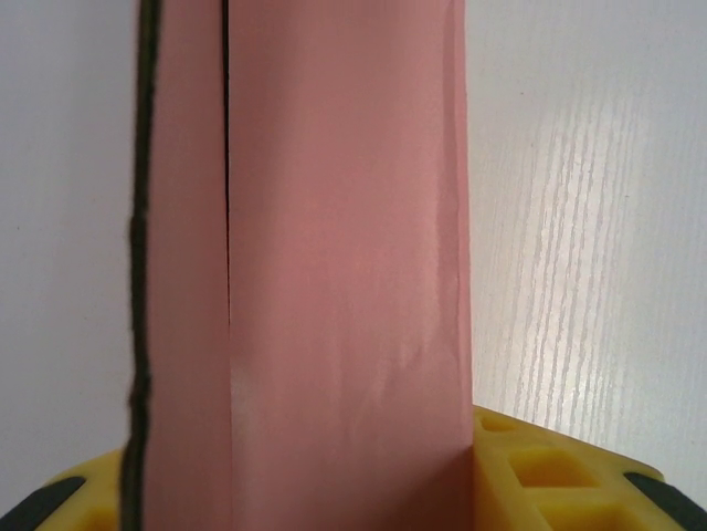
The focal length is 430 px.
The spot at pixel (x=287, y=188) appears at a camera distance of 6.5 centimetres.
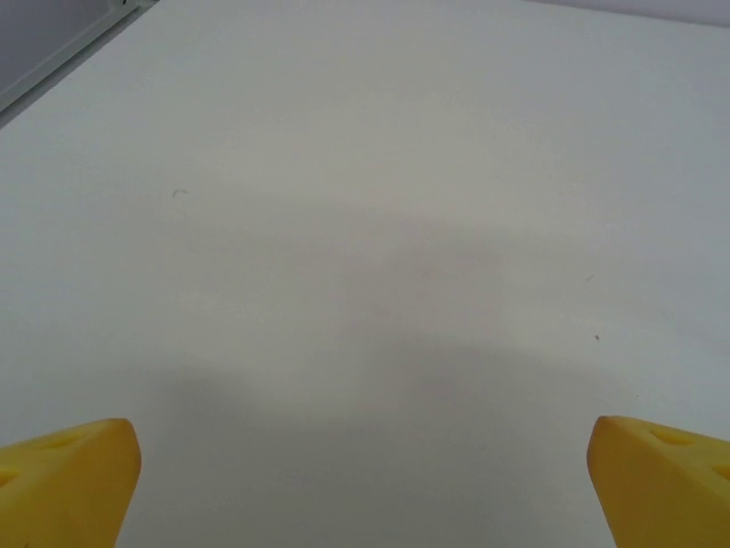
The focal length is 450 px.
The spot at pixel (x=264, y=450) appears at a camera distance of 14.2 centimetres.
